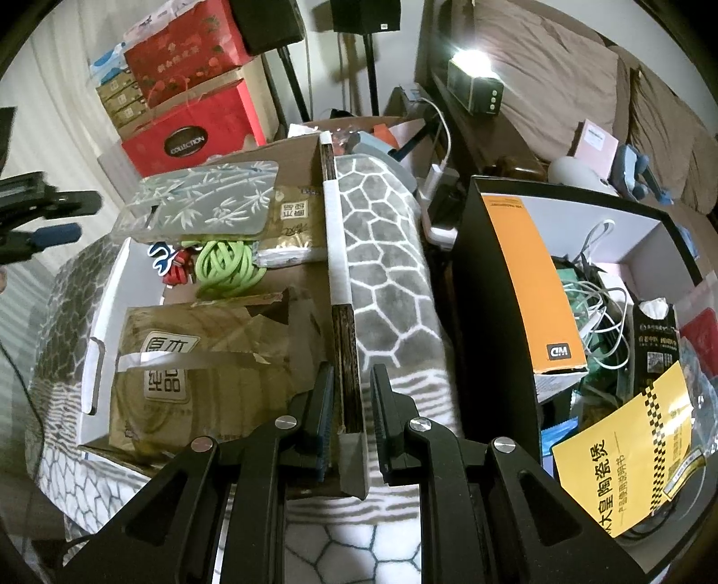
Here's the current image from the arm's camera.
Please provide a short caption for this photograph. Open boxes of household items in a living space
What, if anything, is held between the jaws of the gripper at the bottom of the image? Nothing; the jaws are open and empty
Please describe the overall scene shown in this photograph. Two open boxes filled with assorted items stand in a furnished room, the left one on a patterned grey and white cloth. The left box holds brown packages, a bundle of green cord and a translucent container with a leaf design, while the right box contains an orange box, white cables and a yellow printed card. Red boxes, black stands, a bright lamp and a sofa with brown cushions are visible in the background.
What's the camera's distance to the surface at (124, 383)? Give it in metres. 0.10 metres.
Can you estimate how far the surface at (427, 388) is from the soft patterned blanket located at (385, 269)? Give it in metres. 0.09 metres.
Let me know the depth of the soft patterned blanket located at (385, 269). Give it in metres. 0.20 metres.
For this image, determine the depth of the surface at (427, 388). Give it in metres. 0.15 metres.
